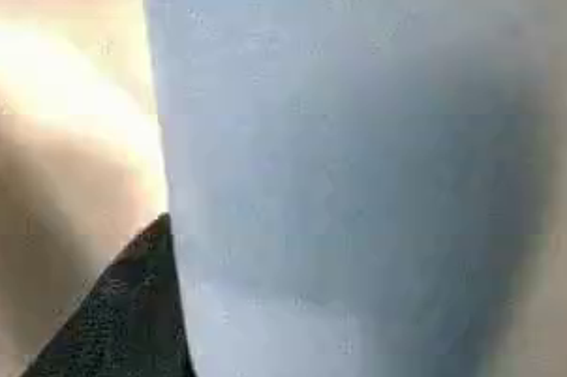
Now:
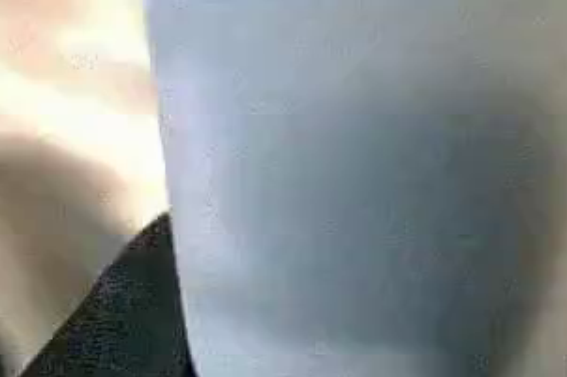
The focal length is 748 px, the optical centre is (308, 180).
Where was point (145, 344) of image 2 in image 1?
on the gripper
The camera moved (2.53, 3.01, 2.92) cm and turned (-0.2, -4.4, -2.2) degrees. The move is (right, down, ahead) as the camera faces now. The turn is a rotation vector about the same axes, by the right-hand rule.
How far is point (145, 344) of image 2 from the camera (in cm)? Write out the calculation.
Match in image 1: it moves with the camera, so can't triangulate
Estimated depth ~ 6.9 cm
